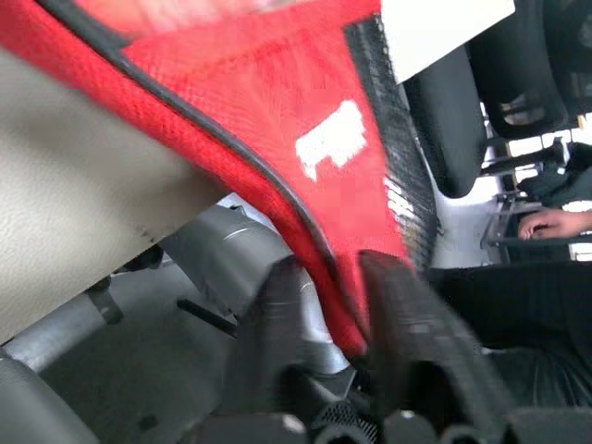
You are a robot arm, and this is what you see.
Would you say the surface at (326, 62) lies more than 7 cm from where the camera is? (Y/N) Answer: Y
Would you say the surface at (91, 180) lies more than 5 cm from where the camera is? (Y/N) Answer: Y
Would you say the surface at (445, 141) lies more than 36 cm from where the camera is? (Y/N) Answer: Y
Would you say the surface at (235, 166) lies more than 20 cm from where the camera is? (Y/N) Answer: N
Would you say the surface at (450, 153) lies more than 200 cm from where the camera is? (Y/N) Answer: N
Would you say the surface at (75, 52) lies more than 4 cm from where the camera is? (Y/N) Answer: Y
Please tell me the depth of the surface at (137, 155) as seen from the camera. Roughly is fine. Answer: 11 cm
Taking depth into account, what's the distance between the surface at (235, 166) and the surface at (75, 52)? Roughly is fine. Answer: 4 cm
